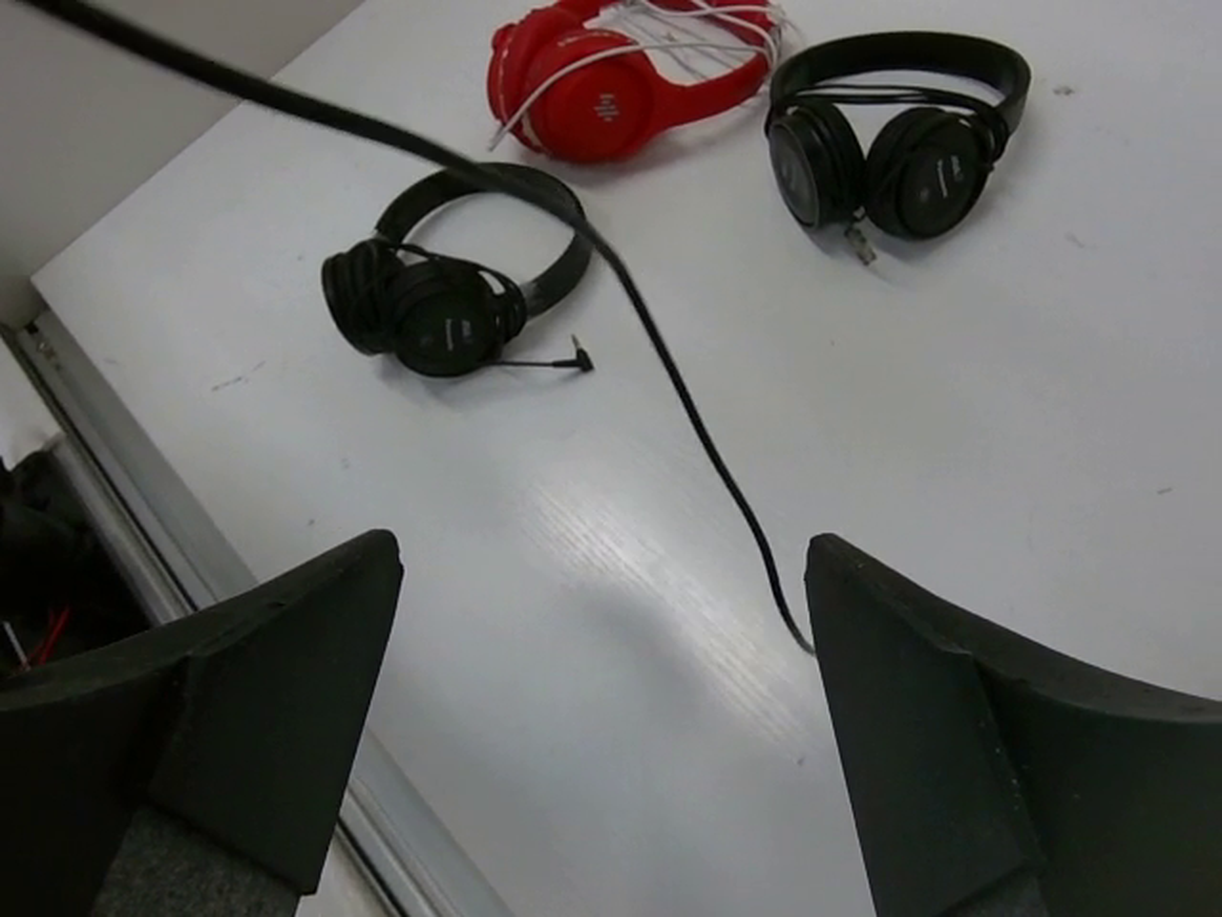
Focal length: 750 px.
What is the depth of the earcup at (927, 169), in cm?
38.7
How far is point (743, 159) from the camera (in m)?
0.493
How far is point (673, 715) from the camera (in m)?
0.351
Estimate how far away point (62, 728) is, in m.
0.062
